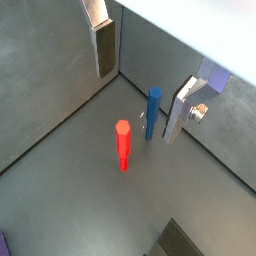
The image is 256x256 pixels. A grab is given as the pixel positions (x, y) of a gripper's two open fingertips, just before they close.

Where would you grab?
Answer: [[141, 105], [164, 110]]

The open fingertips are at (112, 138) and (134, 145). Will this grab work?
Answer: Yes

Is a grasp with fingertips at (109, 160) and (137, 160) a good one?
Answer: No

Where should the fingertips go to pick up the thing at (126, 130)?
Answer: [[110, 142], [136, 141]]

